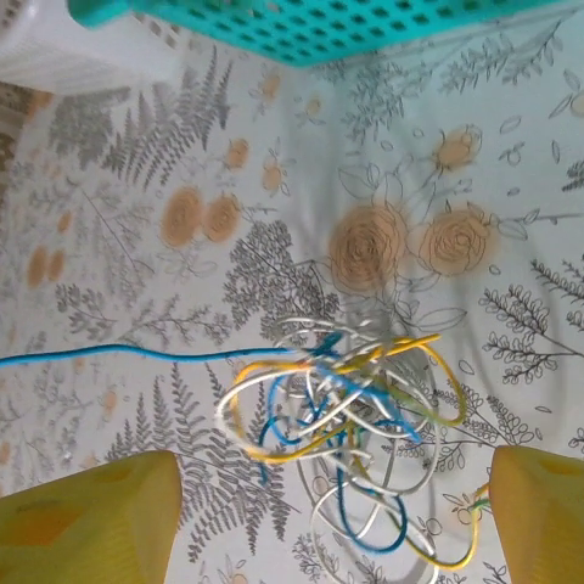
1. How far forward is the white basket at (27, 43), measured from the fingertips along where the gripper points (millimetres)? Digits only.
211
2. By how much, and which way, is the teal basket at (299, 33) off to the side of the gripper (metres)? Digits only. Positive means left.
0.013
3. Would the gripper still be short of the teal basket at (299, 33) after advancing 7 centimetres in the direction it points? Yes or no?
yes
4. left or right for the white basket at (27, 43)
left
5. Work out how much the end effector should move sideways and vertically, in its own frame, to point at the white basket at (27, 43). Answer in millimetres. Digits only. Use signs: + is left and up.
[159, 86]
